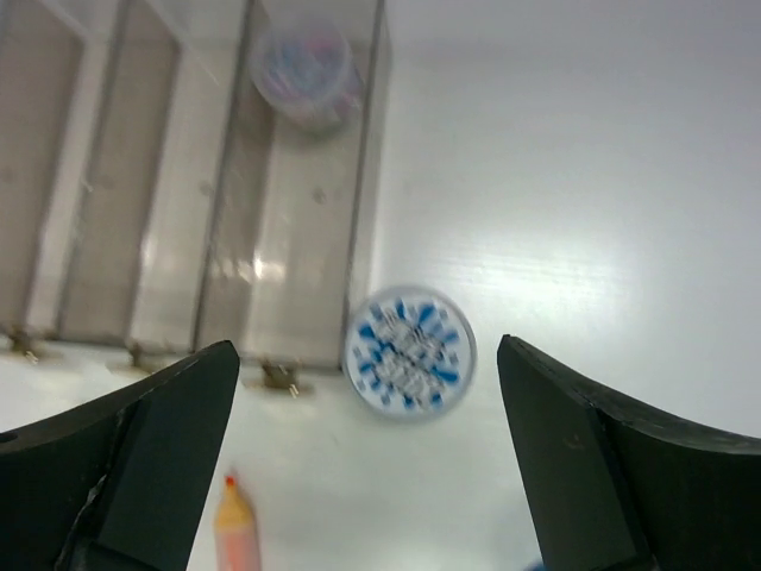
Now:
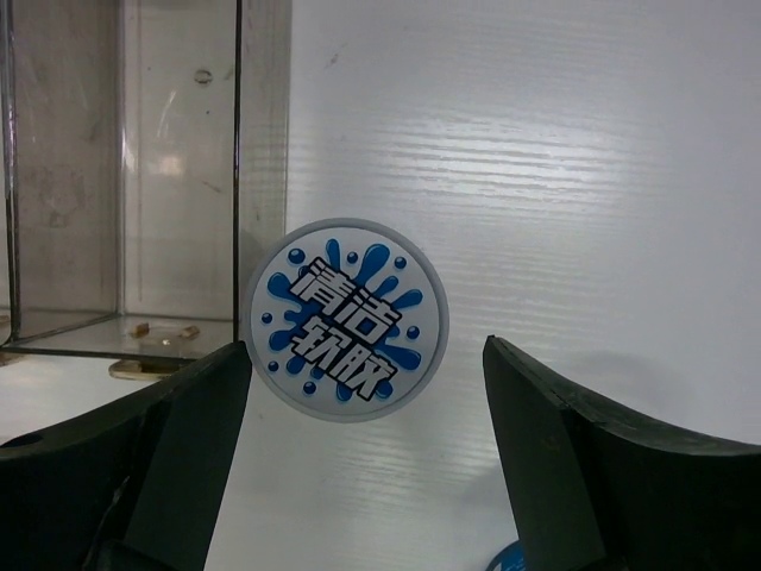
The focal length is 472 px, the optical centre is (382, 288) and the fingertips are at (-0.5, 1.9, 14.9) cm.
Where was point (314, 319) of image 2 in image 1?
[388, 352]
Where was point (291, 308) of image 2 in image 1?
[373, 345]
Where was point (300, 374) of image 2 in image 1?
[379, 390]
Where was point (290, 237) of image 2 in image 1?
[373, 298]
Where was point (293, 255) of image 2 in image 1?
[374, 310]
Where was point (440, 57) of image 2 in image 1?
[482, 194]
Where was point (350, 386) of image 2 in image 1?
[412, 398]
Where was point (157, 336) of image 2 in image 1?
[276, 365]
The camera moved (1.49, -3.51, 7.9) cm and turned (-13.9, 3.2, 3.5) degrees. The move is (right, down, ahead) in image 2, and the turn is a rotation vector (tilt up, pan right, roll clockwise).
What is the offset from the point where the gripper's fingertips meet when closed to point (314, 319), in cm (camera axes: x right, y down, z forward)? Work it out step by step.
In image 1: (388, 352)
Lens distortion: small
With the camera's turn undone = (388, 352) rotated by (13.9, -3.2, -3.5) degrees = (362, 237)
Disparity in y = 237 - 319 = -82 px
Pixels from centre = 237 - 288 = -51 px
Depth = (focal length * move down - pixels from centre * move ahead) / disparity = (472 * (-3.51) - (-51) * 7.9) / (-82) = (-1656.72 - (-402.9)) / (-82) = -1253.82 / (-82) = 15.3 cm
Right of the camera = (x - centre x) * depth / focal length = (314 - 382) * 15.3 / 472 = -2.2 cm
Down from the camera = (y - centre y) * depth / focal length = (319 - 288) * 15.3 / 472 = 1.0 cm
From the fingertips = (right, down, depth) - fingertips = (-2.2, 1.0, 15.3) - (-0.5, 1.9, 14.9) = (-1.7, -0.9, 0.4) cm
Would closing now pinch that exact spot? maybe
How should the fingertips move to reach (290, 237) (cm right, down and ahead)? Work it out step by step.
In image 1: (373, 298)
Lens distortion: small
With the camera's turn undone = (373, 298) rotated by (13.9, -3.2, -3.5) degrees = (343, 183)
Disparity in y = 183 - 237 = -54 px
Pixels from centre = 183 - 288 = -105 px
Depth = (focal length * move down - pixels from centre * move ahead) / disparity = (472 * (-3.51) - (-105) * 7.9) / (-54) = (-1656.72 - (-829.5)) / (-54) = -827.22 / (-54) = 15.3 cm
Right of the camera = (x - centre x) * depth / focal length = (290 - 382) * 15.3 / 472 = -3.0 cm
Down from the camera = (y - centre y) * depth / focal length = (237 - 288) * 15.3 / 472 = -1.7 cm
From the fingertips = (right, down, depth) - fingertips = (-3.0, -1.7, 15.3) - (-0.5, 1.9, 14.9) = (-2.5, -3.6, 0.4) cm
Would closing now pinch that exact spot? no
